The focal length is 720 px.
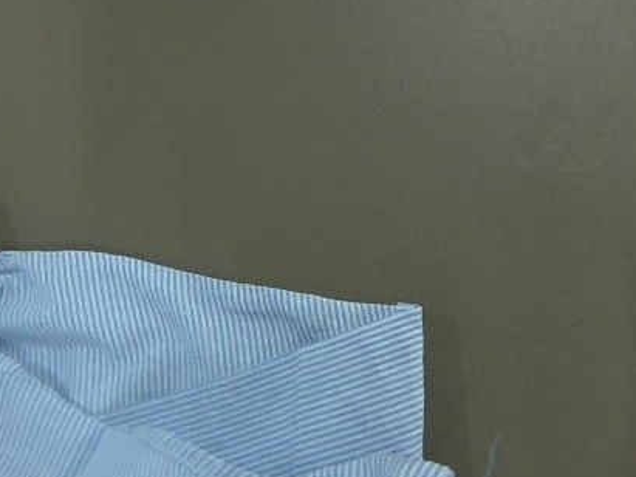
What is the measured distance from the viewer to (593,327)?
271mm

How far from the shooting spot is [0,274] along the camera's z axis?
12.40 inches

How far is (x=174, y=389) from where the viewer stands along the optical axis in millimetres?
296

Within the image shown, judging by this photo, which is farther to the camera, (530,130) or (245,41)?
(245,41)

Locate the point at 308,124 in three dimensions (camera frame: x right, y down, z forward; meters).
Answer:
(-0.004, -0.048, 0.298)

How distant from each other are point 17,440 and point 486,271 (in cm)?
19.9

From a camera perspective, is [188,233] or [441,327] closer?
[441,327]

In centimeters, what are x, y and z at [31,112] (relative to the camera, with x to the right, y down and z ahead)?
(-12.6, -5.6, 32.0)

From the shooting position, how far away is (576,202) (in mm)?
277

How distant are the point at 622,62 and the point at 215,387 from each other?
20.9 cm

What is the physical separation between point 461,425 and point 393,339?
0.138ft

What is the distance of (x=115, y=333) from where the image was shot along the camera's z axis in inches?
11.88

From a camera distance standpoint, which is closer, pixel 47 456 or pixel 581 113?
pixel 581 113

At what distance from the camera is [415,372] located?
10.71 inches

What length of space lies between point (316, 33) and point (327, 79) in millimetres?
22

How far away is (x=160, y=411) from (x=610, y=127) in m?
0.213

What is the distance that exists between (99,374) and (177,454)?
0.153 feet

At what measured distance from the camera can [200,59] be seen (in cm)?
31.0

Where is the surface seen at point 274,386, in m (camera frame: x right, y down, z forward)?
(-0.017, 0.058, 0.290)

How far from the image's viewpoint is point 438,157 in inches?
11.32

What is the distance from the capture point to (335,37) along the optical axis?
300 millimetres
